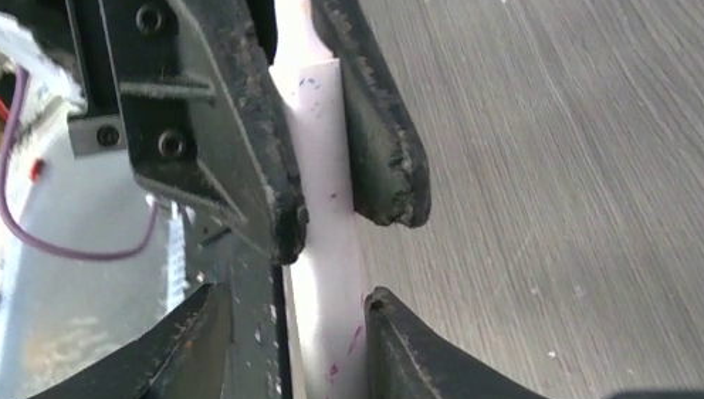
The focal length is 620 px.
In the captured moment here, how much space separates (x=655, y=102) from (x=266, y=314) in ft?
0.924

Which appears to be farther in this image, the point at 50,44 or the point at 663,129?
the point at 663,129

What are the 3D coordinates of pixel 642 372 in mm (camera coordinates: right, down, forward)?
(128, 77, 280)

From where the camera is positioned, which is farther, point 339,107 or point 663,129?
point 663,129

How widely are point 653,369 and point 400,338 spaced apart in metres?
0.219

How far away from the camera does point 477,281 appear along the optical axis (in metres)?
0.350

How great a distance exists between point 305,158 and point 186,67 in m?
0.053

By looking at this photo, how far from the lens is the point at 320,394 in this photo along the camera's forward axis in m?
0.113

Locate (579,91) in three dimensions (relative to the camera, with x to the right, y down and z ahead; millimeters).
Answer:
(127, -61, 358)

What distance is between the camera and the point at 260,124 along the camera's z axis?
9.7 centimetres

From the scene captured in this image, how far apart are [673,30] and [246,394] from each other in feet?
1.129

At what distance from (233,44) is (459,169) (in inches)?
11.78

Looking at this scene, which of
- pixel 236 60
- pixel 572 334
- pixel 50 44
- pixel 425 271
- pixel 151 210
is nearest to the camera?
pixel 236 60

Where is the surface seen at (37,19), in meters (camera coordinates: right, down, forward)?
(-0.135, -0.077, 0.254)

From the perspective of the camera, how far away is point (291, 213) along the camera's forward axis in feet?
0.311

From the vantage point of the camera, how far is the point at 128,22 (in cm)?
14.0

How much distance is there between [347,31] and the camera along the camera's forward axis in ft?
0.357

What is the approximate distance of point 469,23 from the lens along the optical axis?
436 mm

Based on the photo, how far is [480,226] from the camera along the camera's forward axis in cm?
36.4

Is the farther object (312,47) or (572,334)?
(572,334)

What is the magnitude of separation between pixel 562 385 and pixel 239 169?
0.244 meters

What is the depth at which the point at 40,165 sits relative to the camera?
2.842ft

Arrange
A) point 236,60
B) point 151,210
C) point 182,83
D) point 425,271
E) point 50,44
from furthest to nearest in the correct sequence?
point 151,210 → point 425,271 → point 50,44 → point 182,83 → point 236,60
